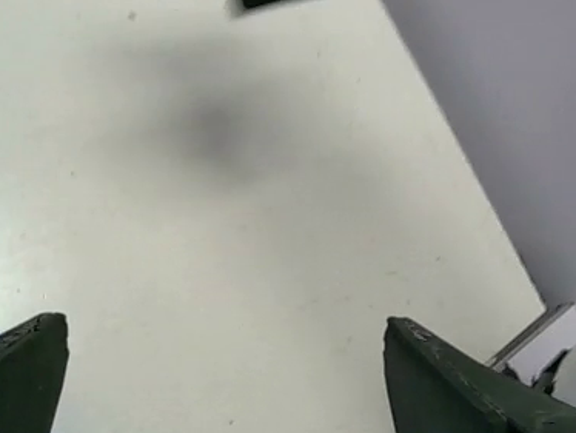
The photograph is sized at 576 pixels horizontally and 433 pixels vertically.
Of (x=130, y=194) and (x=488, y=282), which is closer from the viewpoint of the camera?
(x=130, y=194)

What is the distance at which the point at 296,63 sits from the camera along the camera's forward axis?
702mm

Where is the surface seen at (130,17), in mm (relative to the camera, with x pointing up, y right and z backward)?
(192, -153, -589)

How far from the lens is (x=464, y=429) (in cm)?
9.5

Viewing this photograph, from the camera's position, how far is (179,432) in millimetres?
459

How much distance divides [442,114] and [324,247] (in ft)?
1.05

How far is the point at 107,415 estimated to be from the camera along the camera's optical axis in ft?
1.42

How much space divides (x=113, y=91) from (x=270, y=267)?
0.22 meters

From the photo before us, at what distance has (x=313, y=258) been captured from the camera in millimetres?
607

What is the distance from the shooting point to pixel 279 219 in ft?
1.97

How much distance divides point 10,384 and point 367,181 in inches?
23.96

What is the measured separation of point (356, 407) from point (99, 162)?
325 mm

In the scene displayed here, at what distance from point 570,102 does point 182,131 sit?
496 mm

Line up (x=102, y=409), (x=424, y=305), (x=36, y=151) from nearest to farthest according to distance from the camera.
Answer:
(x=102, y=409), (x=36, y=151), (x=424, y=305)

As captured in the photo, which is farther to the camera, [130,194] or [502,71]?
[502,71]

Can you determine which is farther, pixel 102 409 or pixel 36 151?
pixel 36 151

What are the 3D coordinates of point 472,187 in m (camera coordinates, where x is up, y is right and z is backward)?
(0.037, 0.239, -0.811)

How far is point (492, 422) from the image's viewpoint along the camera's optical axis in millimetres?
84

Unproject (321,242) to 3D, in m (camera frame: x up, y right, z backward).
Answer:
(-0.027, 0.033, -0.621)

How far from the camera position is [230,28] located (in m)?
0.66

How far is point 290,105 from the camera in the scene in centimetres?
67.0

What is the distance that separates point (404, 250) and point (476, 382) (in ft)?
1.96

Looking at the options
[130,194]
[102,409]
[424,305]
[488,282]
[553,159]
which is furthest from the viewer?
[553,159]
